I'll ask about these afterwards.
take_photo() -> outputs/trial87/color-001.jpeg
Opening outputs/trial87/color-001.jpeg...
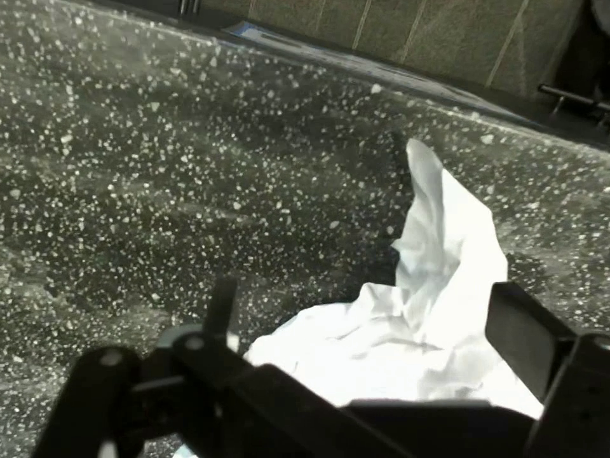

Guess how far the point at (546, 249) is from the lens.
23.7 centimeters
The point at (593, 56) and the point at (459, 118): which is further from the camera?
The point at (593, 56)
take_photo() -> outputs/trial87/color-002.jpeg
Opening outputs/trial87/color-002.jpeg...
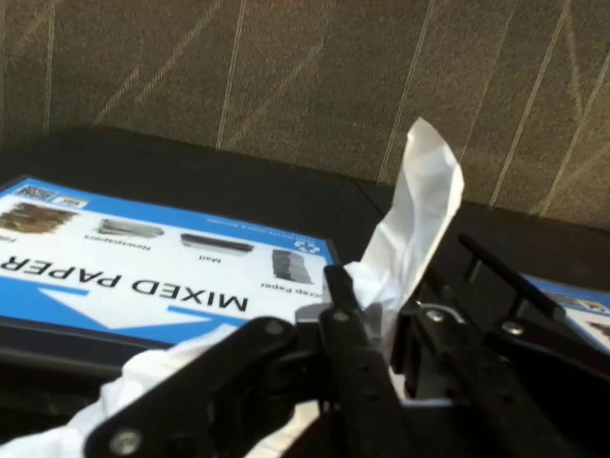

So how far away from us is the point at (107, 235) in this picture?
33.5 centimeters
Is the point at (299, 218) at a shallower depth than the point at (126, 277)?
No
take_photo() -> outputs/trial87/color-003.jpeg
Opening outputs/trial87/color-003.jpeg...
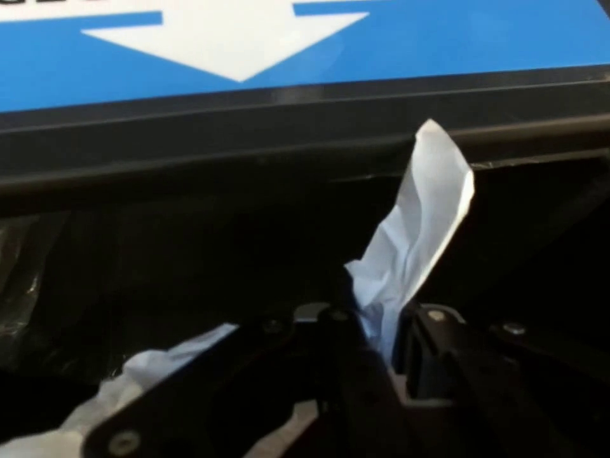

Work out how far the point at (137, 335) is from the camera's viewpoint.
49.2 centimeters
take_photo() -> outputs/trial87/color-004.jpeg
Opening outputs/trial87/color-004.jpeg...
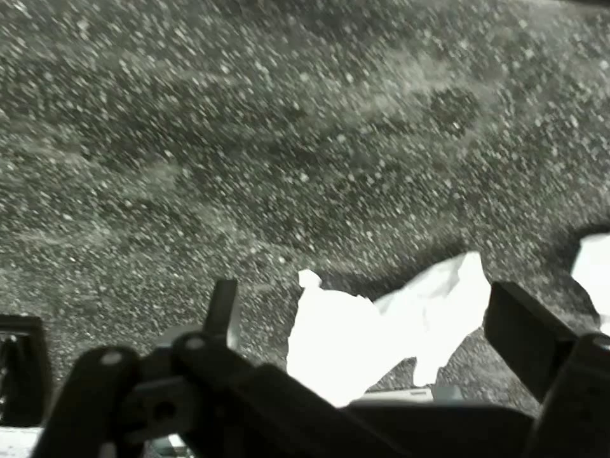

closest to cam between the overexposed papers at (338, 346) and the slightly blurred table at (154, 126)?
The slightly blurred table
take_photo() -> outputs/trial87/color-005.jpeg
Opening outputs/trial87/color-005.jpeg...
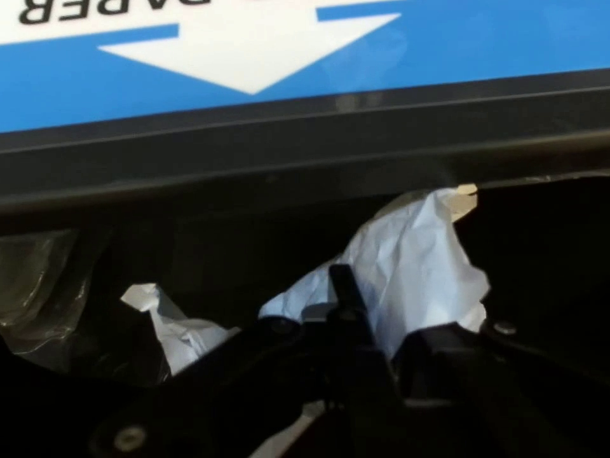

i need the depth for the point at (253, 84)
14.0 centimeters
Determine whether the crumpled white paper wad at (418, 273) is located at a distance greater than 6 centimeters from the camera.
Yes
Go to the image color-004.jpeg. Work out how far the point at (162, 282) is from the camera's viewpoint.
37.0 centimeters
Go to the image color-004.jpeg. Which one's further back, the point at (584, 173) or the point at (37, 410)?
The point at (37, 410)
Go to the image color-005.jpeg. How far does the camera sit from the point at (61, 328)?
29.6 centimeters
